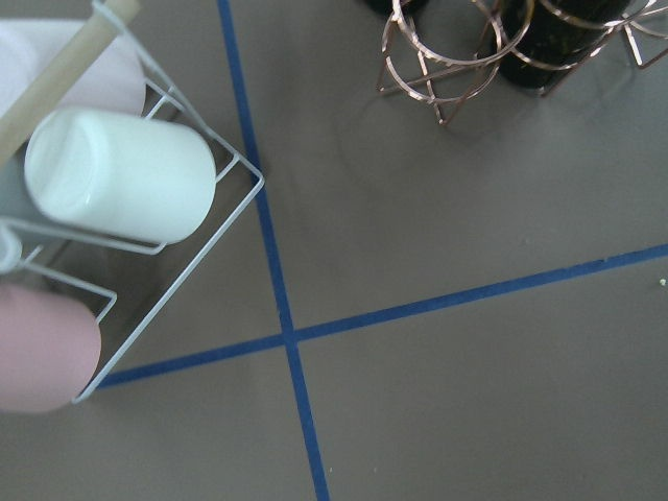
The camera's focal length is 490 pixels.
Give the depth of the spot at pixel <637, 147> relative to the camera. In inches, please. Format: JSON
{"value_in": 16.0}
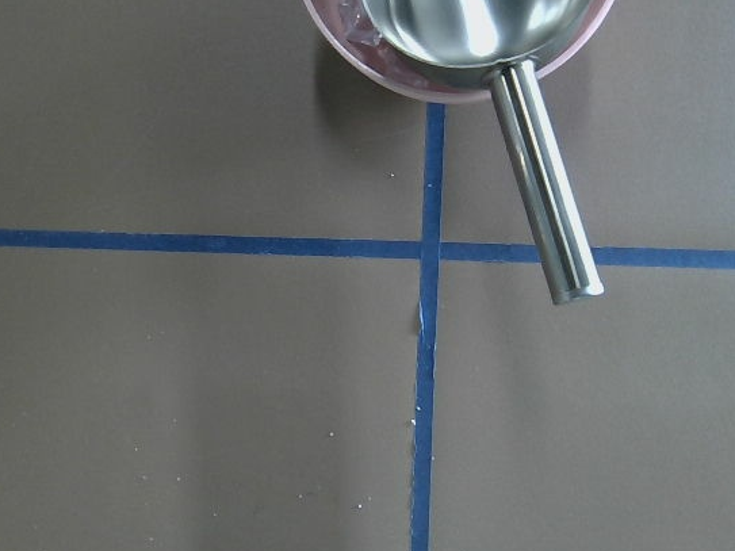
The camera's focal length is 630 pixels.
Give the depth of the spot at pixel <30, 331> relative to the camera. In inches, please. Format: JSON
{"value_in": 14.3}
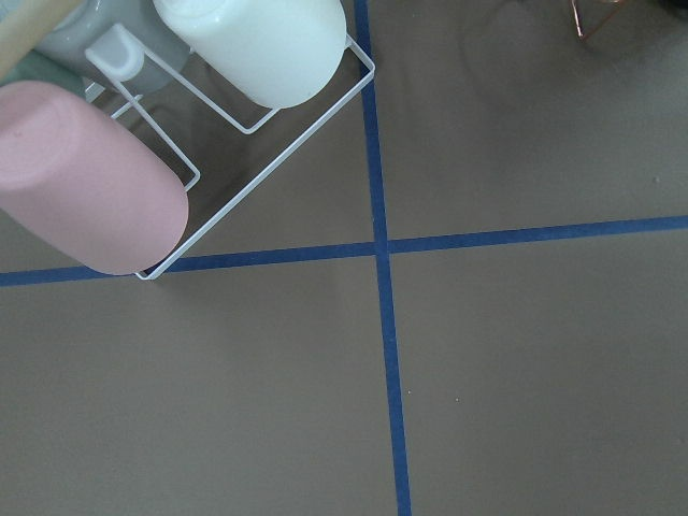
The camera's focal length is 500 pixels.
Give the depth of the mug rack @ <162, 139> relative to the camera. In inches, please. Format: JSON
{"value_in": 14.5}
